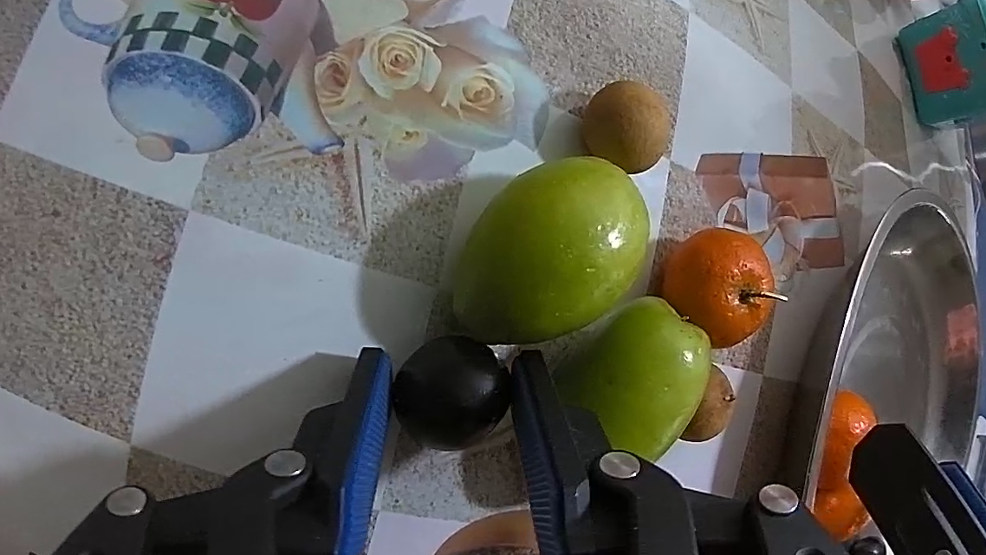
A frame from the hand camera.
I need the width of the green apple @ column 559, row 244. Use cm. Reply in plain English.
In reality, the green apple @ column 559, row 244 is 3.7 centimeters wide.

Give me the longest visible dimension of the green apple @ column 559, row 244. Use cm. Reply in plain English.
Along its longest axis, the green apple @ column 559, row 244 measures 5.3 centimeters.

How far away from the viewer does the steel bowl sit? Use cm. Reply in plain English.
The z-distance from the camera to the steel bowl is 21.0 centimeters.

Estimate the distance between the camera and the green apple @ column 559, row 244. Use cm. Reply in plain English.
The depth of the green apple @ column 559, row 244 is 11.2 centimeters.

